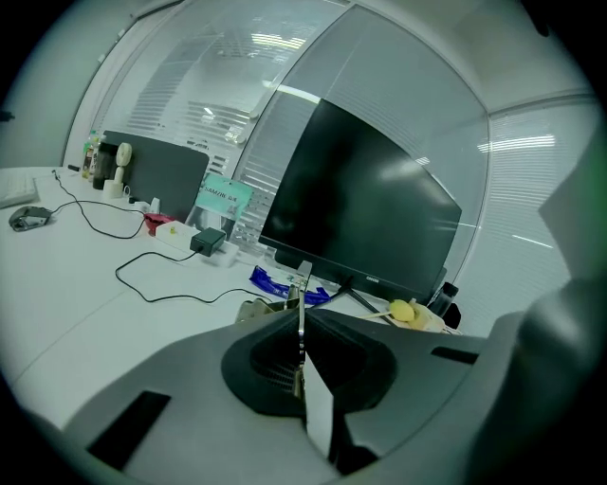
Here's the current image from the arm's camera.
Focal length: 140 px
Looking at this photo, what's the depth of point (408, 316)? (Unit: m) 0.389
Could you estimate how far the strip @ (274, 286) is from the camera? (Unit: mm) 297
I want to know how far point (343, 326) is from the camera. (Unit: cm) 7.1
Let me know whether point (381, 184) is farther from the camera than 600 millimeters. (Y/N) N
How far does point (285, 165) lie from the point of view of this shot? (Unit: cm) 41.2
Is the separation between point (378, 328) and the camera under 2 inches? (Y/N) N
